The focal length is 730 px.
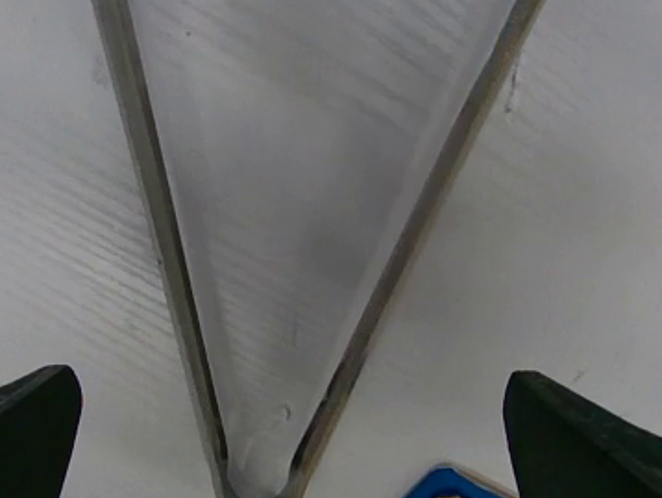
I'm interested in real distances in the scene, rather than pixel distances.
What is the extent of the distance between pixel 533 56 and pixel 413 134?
0.037 m

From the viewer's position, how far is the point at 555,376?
8.67 inches

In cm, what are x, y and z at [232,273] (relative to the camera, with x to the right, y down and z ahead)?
(-2.8, 0.7, 20.8)

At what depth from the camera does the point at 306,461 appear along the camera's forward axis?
0.226 meters

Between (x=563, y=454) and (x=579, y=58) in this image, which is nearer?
(x=563, y=454)

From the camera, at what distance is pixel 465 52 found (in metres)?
0.194

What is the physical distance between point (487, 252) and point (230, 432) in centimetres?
9.6

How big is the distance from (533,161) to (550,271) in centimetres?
3.2

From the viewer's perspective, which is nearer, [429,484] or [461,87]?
[461,87]

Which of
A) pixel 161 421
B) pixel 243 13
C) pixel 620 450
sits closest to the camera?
pixel 620 450

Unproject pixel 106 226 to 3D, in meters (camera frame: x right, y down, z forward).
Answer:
(-0.063, -0.006, 0.204)

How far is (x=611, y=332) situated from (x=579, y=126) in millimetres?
63

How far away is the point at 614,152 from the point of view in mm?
202

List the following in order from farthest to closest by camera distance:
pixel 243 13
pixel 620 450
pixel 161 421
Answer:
pixel 161 421 → pixel 243 13 → pixel 620 450

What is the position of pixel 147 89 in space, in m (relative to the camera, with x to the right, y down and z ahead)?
(-0.049, -0.042, 0.194)

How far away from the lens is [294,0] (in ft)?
0.619

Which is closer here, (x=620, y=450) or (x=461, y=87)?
(x=620, y=450)

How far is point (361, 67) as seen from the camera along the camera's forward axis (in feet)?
0.636

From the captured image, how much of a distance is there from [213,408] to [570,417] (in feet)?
0.434

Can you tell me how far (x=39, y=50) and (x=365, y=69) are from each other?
85 millimetres

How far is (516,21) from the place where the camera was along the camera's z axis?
0.629 ft

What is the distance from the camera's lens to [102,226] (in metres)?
0.204

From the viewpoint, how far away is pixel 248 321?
0.697 feet
